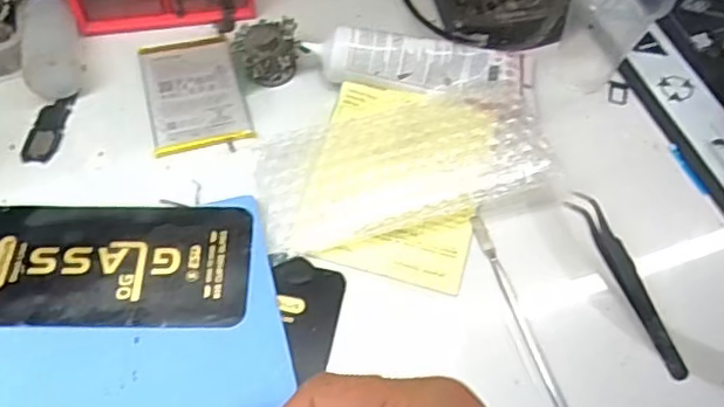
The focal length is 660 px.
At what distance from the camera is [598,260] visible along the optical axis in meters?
0.389

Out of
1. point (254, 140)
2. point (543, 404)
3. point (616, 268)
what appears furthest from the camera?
point (254, 140)

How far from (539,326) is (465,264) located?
0.054 meters

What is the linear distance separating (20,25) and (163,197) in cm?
15.4

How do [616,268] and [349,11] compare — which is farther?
[349,11]

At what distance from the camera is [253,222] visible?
1.271 feet

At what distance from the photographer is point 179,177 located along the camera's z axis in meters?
0.414

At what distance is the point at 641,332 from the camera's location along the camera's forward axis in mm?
368

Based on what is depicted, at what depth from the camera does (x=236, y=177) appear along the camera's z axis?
16.20 inches

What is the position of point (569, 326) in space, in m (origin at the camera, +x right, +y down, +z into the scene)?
(0.116, 0.069, 0.368)

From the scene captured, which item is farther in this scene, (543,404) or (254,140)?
(254,140)

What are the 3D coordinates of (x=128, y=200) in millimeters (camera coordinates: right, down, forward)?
(-141, -2, 400)

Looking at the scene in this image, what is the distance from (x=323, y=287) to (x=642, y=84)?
0.887 feet

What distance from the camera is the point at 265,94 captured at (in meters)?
0.449

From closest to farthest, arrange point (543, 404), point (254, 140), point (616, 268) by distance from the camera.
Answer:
point (543, 404) → point (616, 268) → point (254, 140)

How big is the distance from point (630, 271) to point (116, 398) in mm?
288

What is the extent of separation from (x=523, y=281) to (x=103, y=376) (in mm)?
234

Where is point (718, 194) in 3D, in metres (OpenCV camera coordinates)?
(0.228, -0.006, 0.423)

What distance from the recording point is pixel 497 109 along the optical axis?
419 mm

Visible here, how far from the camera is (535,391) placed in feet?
1.149

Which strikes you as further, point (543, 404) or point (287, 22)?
point (287, 22)

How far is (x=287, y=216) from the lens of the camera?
391 millimetres
